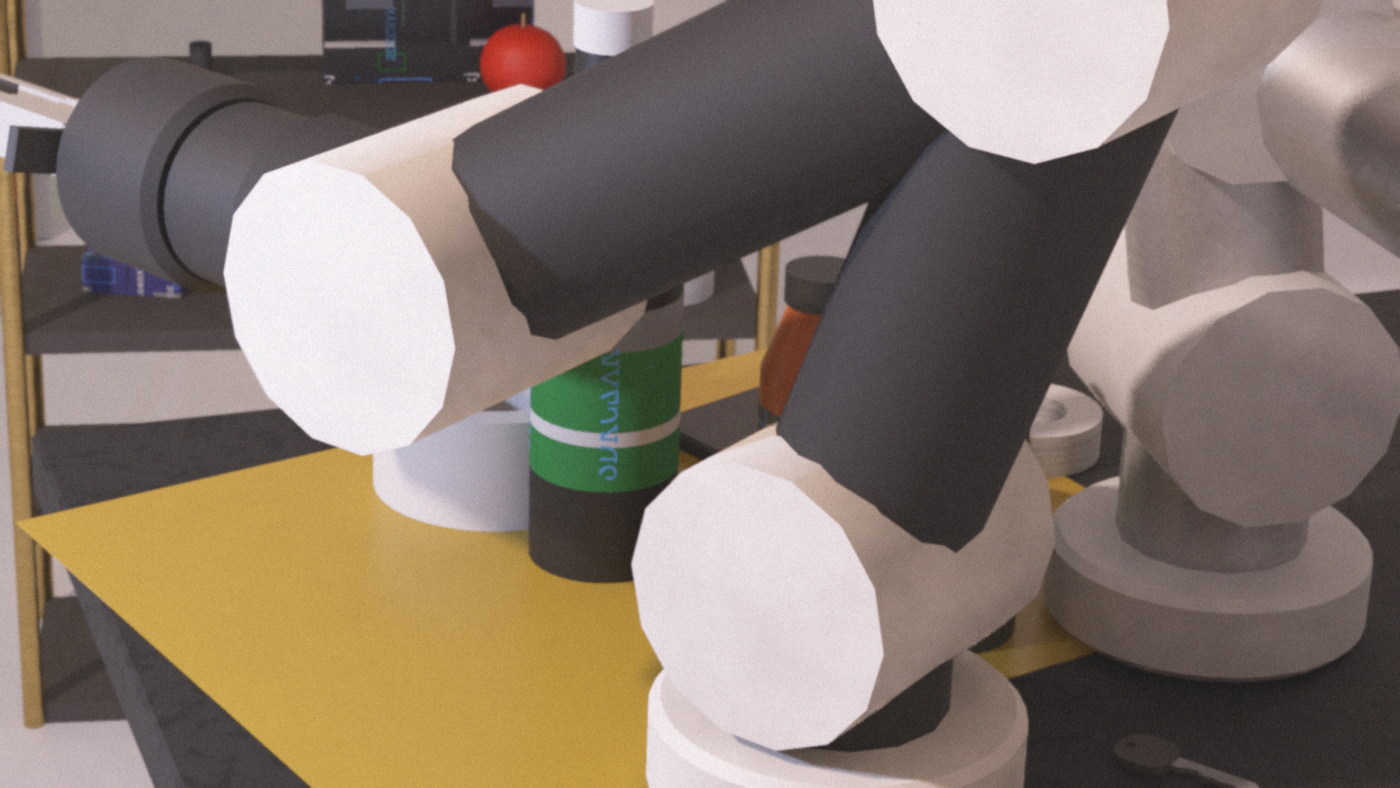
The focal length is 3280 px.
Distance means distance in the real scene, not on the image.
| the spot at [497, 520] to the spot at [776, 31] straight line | 0.383 metres |
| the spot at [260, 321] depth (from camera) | 1.110 metres |
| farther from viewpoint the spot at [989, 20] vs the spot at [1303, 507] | The spot at [1303, 507] |
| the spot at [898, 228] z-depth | 1.026 metres |
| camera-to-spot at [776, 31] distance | 1.015 metres |
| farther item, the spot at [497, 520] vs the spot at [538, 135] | The spot at [497, 520] |
